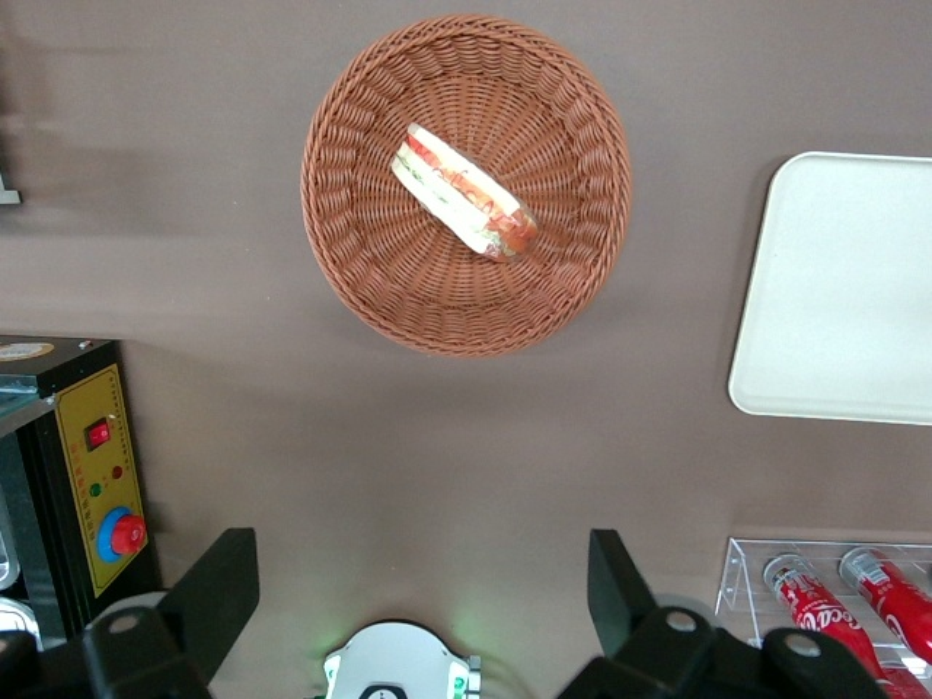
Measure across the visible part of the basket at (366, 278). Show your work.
Physical span ≈ 29.0 cm
Edge pixels: (300, 186), (631, 186)
Span in the image = 631 − 300 = 331 px
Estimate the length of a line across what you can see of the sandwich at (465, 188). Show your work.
Physical span ≈ 5.2 cm
Edge pixels: (440, 220), (481, 169)
Span in the image = √((481 − 440)² + (220 − 169)²) = 65 px
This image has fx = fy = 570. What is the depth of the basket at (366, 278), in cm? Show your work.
Distance = focal length × physical span / span in the image = 570 × 29.0 / 331 = 49.9 cm
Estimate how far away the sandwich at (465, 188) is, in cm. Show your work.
Distance = focal length × physical span / span in the image = 570 × 5.2 / 65 = 45.6 cm
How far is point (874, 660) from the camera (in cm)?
54.0
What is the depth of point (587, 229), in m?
0.530
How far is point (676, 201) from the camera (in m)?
0.543
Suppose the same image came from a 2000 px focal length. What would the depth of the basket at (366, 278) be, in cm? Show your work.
Distance = focal length × physical span / span in the image = 2000 × 29.0 / 331 = 175.2 cm
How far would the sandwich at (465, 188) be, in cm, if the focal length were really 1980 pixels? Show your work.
Distance = focal length × physical span / span in the image = 1980 × 5.2 / 65 = 158.4 cm
